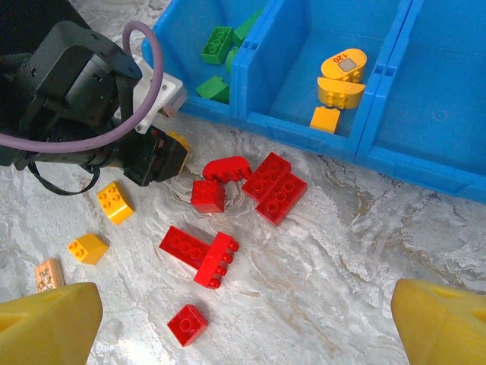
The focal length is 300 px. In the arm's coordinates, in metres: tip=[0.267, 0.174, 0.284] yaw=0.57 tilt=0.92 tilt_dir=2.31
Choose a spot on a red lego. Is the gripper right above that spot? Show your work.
Red lego: at (187, 325)
Going straight down, the gripper lands at: (299, 317)
Offset right in the image ≈ -0.123 m
Offset up in the image ≈ -0.005 m
Image right, in the arm's axes = (cos(yaw), sin(yaw)) = (cos(0.57), sin(0.57)) = (0.842, 0.540)
Image up, in the arm's axes = (-sin(yaw), cos(yaw)) = (-0.540, 0.842)
Move = offset right * image right + offset up * image up = -0.123 * (0.842, 0.540) + (-0.005) * (-0.540, 0.842) = (-0.101, -0.071) m
Goal = tip + move = (0.267, 0.174) + (-0.101, -0.071) = (0.166, 0.103) m
Distance to move = sqrt((-0.101)^2 + (-0.071)^2) = 0.123 m
Lined up (within 0.02 m)? 0.123 >= 0.02, so no
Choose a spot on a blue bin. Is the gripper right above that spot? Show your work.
Blue bin: at (296, 33)
Going straight down, the gripper lands at: (299, 317)
Offset right in the image ≈ 0.035 m
Offset up in the image ≈ 0.378 m
Image right, in the arm's axes = (cos(yaw), sin(yaw)) = (cos(0.57), sin(0.57)) = (0.842, 0.540)
Image up, in the arm's axes = (-sin(yaw), cos(yaw)) = (-0.540, 0.842)
Move = offset right * image right + offset up * image up = 0.035 * (0.842, 0.540) + 0.378 * (-0.540, 0.842) = (-0.175, 0.337) m
Goal = tip + move = (0.267, 0.174) + (-0.175, 0.337) = (0.092, 0.511) m
Distance to move = sqrt((-0.175)^2 + 0.337^2) = 0.380 m
Lined up (within 0.02 m)? 0.380 >= 0.02, so no
